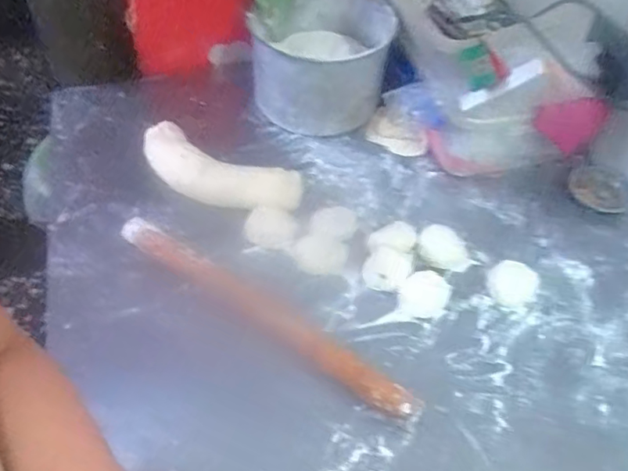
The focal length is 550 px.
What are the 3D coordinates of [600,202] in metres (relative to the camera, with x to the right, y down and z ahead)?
(0.381, -0.044, 0.756)

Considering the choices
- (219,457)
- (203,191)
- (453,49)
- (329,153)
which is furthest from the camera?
(329,153)

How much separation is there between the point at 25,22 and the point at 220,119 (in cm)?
81.2

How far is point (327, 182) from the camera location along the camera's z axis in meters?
0.789

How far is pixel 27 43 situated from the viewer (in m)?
1.363

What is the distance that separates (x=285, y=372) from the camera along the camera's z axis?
624 millimetres

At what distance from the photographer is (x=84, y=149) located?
2.664ft

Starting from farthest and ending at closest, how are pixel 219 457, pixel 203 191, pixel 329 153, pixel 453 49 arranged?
pixel 329 153
pixel 203 191
pixel 453 49
pixel 219 457

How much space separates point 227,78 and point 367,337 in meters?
0.530

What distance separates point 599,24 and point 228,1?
55.4 cm

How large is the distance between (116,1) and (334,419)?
44.91 inches

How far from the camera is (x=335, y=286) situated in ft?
2.252

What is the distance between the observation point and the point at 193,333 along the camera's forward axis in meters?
0.644

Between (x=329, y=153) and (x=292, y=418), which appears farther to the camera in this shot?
(x=329, y=153)

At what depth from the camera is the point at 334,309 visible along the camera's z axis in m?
0.670

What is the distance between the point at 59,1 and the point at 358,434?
126.8 cm

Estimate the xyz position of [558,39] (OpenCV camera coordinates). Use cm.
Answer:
(26.8, -21.5, 61.7)

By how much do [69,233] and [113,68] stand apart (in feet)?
2.647

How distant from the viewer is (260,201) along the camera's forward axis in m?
0.737

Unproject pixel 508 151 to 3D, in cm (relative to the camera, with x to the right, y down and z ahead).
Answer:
(26.0, -11.2, 75.2)

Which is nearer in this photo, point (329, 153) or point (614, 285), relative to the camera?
point (614, 285)

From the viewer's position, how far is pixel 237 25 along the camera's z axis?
901mm
